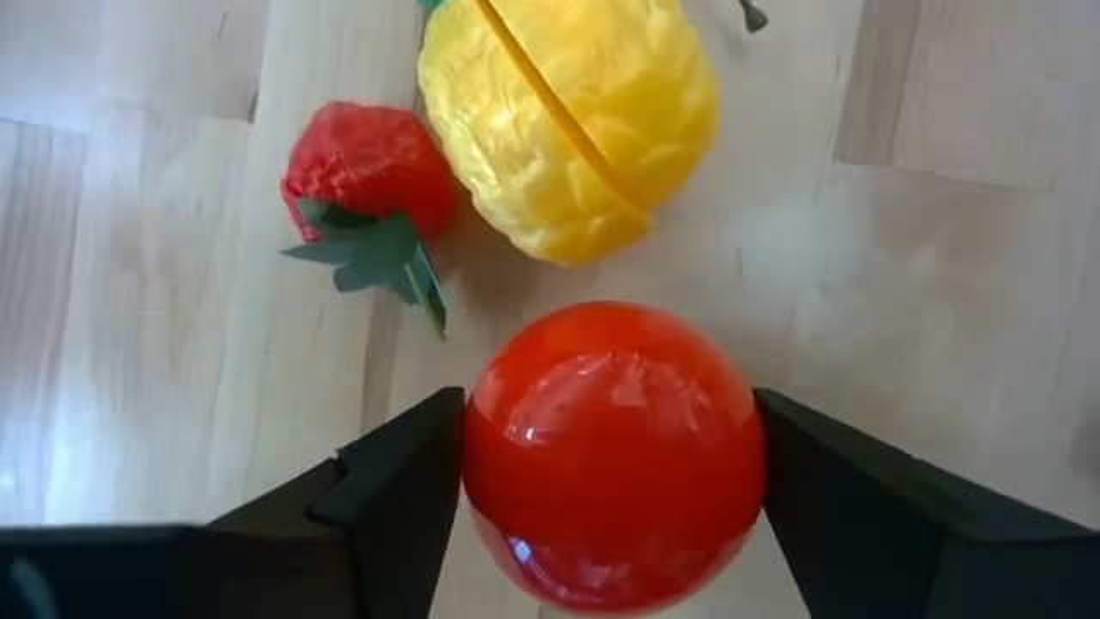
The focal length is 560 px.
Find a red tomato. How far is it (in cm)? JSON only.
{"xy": [612, 471], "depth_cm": 8.4}
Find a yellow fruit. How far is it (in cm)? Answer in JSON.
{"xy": [571, 93], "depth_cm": 8.1}
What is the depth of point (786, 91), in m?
0.119
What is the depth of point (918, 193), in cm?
11.6
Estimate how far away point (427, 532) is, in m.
0.083
